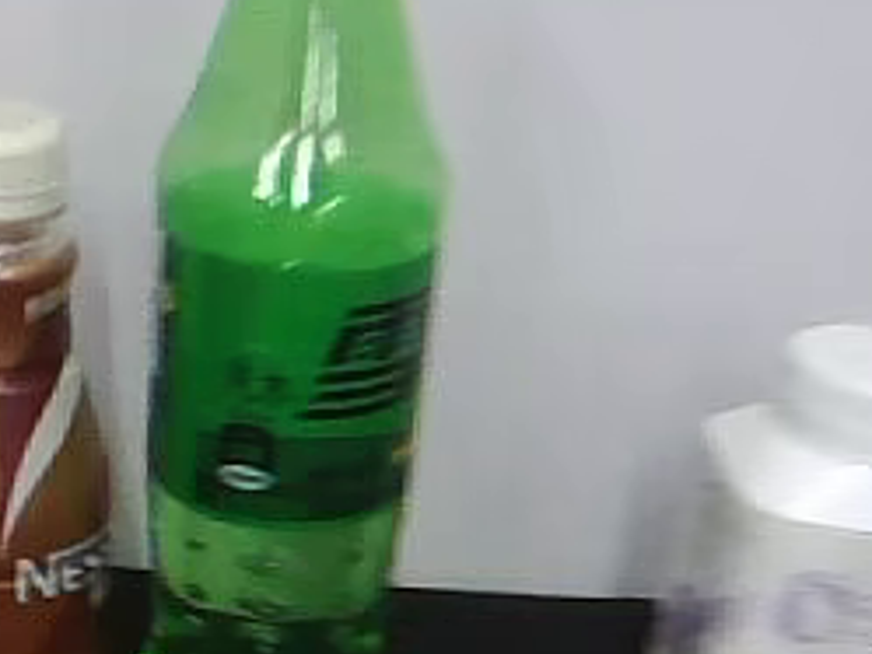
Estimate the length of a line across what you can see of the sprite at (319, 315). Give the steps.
True span ≈ 6.3 cm
Edge pixels: (155, 306), (428, 321)
Apparent span = √((428 − 155)² + (321 − 306)²) = 273 px
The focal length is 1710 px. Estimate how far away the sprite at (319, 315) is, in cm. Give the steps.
Depth = focal length × true span ÷ apparent span = 1710 × 6.3 ÷ 273 = 39.5 cm
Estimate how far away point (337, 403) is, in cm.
39.4
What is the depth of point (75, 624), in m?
0.48
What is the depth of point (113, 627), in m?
0.58
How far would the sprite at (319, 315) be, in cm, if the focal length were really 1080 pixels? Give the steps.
Depth = focal length × true span ÷ apparent span = 1080 × 6.3 ÷ 273 = 24.9 cm
